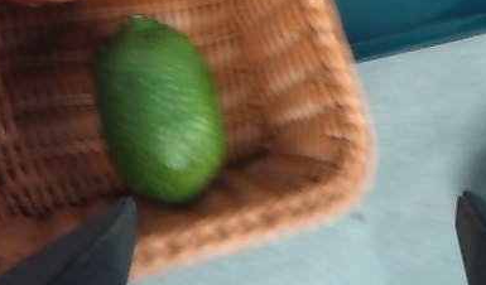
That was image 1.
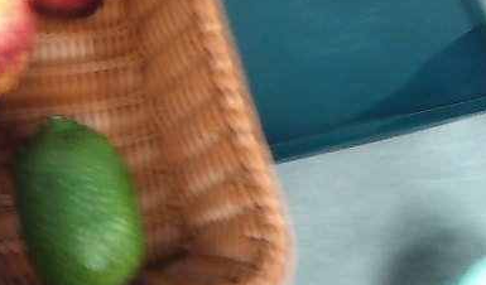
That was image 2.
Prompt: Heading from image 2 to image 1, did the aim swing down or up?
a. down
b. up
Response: a

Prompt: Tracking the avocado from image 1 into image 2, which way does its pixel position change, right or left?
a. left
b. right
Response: a

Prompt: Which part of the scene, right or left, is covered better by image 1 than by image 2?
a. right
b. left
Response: b

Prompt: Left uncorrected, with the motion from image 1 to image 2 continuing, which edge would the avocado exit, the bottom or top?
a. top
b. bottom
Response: b

